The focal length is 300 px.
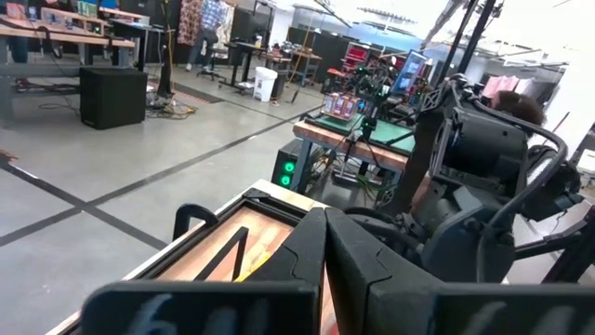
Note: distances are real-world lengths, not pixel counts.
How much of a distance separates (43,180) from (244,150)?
191.9cm

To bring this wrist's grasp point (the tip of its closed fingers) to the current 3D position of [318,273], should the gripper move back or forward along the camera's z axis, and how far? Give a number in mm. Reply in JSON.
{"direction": "back", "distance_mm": 49}

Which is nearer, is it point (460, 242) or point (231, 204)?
point (460, 242)

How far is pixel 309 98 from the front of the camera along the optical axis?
20.346 feet

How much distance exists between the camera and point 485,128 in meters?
0.272

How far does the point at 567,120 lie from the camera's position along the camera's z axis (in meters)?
4.014

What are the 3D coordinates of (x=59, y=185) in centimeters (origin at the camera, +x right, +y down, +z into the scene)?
(-170.2, 11.0, 211.9)

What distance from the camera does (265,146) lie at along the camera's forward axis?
387.5cm

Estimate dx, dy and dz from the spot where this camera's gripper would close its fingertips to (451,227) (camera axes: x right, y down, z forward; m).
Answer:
(0.107, 0.025, 0.120)

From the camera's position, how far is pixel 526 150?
0.879ft

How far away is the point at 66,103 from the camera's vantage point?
356.1 centimetres

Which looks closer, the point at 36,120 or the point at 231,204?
the point at 231,204

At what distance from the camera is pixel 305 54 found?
5.583m

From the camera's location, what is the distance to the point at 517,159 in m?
0.266

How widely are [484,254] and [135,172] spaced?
9.088ft

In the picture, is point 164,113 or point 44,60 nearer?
point 44,60

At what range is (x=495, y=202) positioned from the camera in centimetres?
23.2

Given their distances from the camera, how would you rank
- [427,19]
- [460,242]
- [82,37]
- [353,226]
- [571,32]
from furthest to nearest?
[427,19] > [571,32] > [82,37] > [460,242] > [353,226]

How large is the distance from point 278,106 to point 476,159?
5.699m

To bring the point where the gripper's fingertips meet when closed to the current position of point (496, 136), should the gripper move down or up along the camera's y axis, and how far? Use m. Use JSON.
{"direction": "up", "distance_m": 0.050}

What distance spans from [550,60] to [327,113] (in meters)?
4.021

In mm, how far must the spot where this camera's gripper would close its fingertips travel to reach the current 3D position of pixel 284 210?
742

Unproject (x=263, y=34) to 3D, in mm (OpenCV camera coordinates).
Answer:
(-664, -2521, 5594)

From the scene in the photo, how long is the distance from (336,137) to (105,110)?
8.419ft

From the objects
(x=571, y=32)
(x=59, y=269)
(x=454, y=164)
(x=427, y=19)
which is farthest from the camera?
(x=427, y=19)

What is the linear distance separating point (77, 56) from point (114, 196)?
2515 millimetres

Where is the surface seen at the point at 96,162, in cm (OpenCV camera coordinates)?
(-172.1, -6.6, 253.1)
